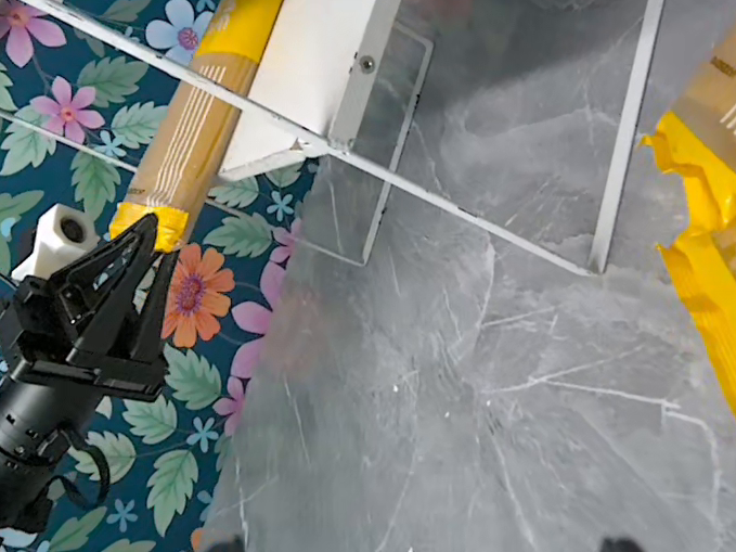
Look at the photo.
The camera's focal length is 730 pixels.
[request] Estimate, in the real 3D scene, the distance from point (18,101) to point (719,240). Give it in cm.
[reply] 71
[request] Which would the camera see as farther away: point (203,414) or point (382,444)?
[reply] point (203,414)
[request] Depth comparison between point (436,89) and point (234,236): which is farther?
[reply] point (234,236)
[request] Can you tell how far point (719,240) is from the camera (cm)?
[reply] 29
[request] does the camera sit more than 160 centimeters from point (18,101)
Write 1 for yes and 0 for no.
[reply] 0
[request] What's the depth of point (3,33) in this frame (cm)?
[reply] 76
